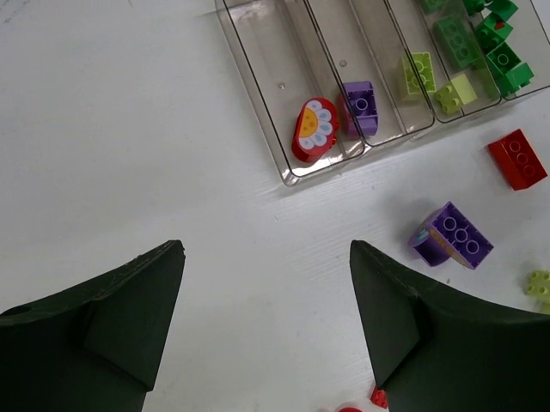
To slide the yellow-green brick at [423, 59] away from the centre of the photo, which side of it should you push on, right or left?
Left
From the camera's view, if the gripper moved a little leftward, would the space between it and the small green brick at [457, 93] get smaller or larger?
Larger
Would the yellow-green brick at [423, 59] sit on the right once the photo is rotated through 180 degrees?
No
